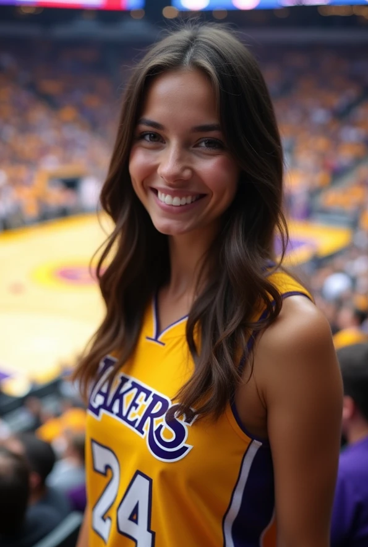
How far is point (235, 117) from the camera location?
1059 mm

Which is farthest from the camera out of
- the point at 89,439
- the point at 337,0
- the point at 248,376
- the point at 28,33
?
the point at 28,33

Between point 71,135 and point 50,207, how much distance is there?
4.93 meters

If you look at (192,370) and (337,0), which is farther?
(337,0)

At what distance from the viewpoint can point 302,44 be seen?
62.8ft

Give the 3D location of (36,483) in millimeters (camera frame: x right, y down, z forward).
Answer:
(-590, 840, 2450)

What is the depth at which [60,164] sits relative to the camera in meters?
16.6

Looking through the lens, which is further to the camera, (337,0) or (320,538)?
(337,0)

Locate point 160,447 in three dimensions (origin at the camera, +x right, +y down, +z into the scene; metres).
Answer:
(-0.04, 0.31, 1.08)

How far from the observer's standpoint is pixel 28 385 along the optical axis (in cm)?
636

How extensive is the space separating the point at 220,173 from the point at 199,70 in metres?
0.18

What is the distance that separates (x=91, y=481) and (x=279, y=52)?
65.0 ft

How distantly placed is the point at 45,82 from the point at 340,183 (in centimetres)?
948

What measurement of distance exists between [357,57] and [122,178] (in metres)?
18.7

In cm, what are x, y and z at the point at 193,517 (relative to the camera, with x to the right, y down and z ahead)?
(2, 43, 107)

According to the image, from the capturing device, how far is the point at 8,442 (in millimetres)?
3061

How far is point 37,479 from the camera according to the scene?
2.45 meters

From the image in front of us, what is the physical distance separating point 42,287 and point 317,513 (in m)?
9.28

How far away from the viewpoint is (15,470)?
1876mm

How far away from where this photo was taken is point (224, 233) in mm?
1190

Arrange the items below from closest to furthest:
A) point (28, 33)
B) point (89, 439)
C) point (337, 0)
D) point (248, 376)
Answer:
point (248, 376) → point (89, 439) → point (337, 0) → point (28, 33)

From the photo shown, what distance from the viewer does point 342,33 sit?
1709 centimetres

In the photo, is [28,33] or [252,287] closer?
[252,287]
